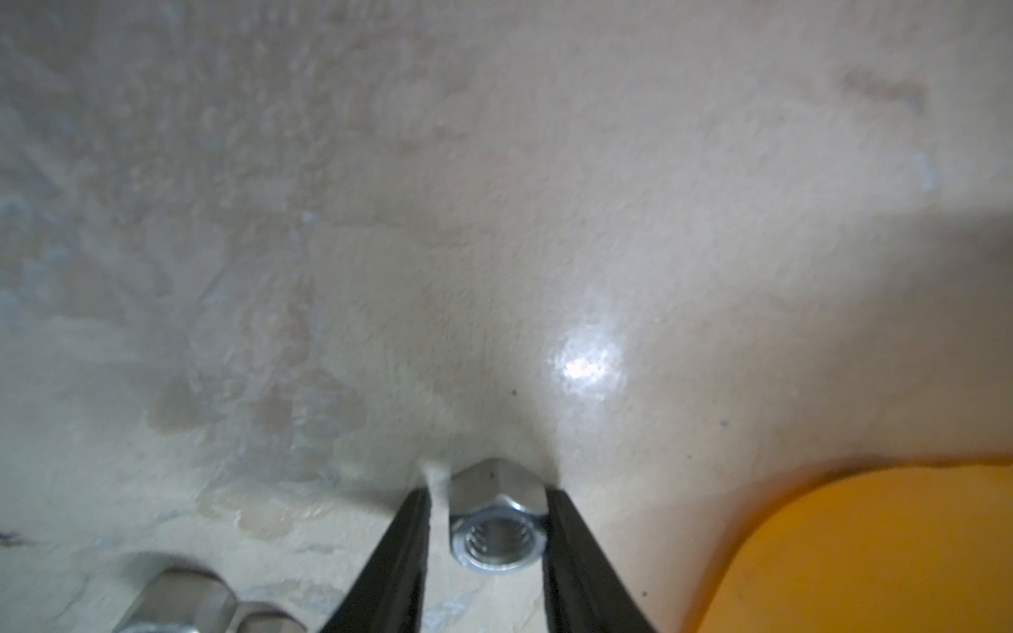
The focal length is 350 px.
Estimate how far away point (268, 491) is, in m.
0.089
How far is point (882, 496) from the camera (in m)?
0.085
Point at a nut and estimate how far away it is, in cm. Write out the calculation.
Pixel: (497, 493)
Opposite edges: (450, 516), (547, 516)
Span in pixels = 547 − 450 = 97 px
Physical span ≈ 2.2 cm
Depth = focal length × physical span ÷ span in pixels = 350 × 2.2 ÷ 97 = 7.9 cm
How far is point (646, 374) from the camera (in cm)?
8.1
